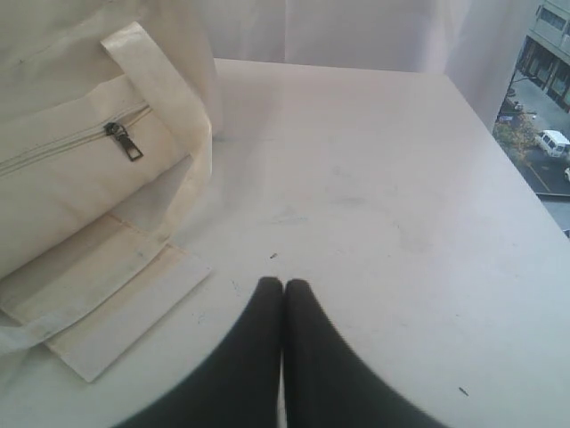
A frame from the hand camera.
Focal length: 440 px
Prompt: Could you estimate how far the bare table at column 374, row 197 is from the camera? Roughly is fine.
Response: 42 centimetres

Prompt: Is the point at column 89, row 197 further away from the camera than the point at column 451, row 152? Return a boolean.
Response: False

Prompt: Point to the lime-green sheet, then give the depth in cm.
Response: This photo doesn't show any lime-green sheet.

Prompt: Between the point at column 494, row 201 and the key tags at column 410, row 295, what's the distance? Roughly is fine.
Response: This photo doesn't show any key tags.

